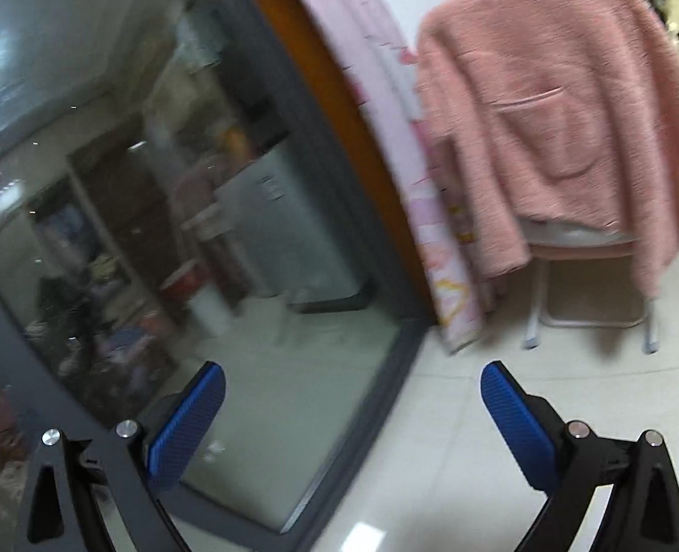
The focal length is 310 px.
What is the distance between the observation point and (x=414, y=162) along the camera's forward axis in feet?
2.427

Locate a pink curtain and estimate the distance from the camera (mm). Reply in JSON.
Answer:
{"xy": [402, 129], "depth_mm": 711}

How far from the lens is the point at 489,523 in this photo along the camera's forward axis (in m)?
0.484

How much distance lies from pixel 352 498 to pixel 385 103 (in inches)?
41.81

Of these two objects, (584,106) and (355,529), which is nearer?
(584,106)

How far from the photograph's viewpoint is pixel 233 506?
51.3cm

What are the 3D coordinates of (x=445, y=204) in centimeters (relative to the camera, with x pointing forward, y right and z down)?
(81.9, 29.6, -20.1)

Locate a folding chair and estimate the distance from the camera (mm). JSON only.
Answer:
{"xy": [580, 251], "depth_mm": 551}

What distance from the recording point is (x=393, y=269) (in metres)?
1.024

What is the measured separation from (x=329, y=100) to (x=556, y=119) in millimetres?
604

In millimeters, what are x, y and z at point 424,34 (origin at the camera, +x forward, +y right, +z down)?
(490, 173, -511)

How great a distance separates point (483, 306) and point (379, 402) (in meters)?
0.493

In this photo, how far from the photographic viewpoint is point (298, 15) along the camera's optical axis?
24.05 inches

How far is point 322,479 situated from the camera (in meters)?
0.688

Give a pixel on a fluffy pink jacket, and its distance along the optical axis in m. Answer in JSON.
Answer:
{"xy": [570, 120], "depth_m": 0.382}

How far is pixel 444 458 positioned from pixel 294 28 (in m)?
1.232

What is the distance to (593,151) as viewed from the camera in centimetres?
38.8

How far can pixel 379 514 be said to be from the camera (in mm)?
641

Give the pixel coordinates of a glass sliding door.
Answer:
(148,205)

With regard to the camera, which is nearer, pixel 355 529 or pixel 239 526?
pixel 239 526

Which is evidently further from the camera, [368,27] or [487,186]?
[368,27]
